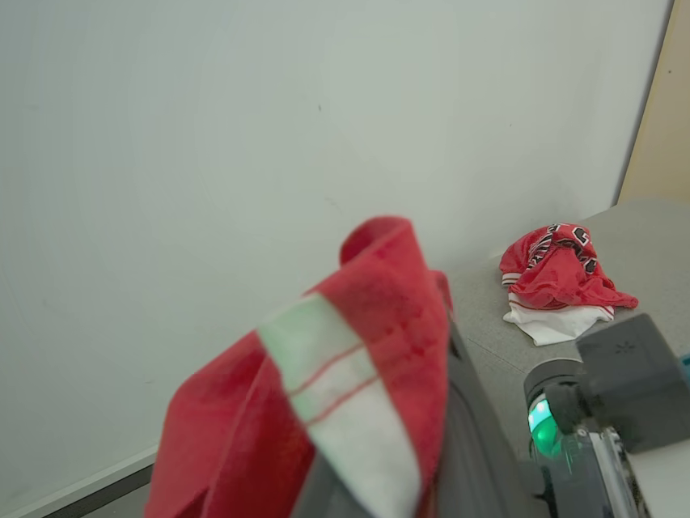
The distance from the camera to the white garment at <551, 328> comes out to 50.2 cm.
The camera is separated from the red lettered jersey at <559, 270> by 49.1 cm.
The camera is separated from point <244, 124> by 61.4 cm.
Out of point <586, 27> and point <445, 115>, the one further from the camera is point <586, 27>.
From the look of it, point <535, 3> is 86.4 cm from the camera.
In terms of distance to the camera, between point <383, 34> and point <136, 265> the larger belongs to point <383, 34>.
The white garment at <551, 328> and point <184, 280> are 54.6 cm apart.
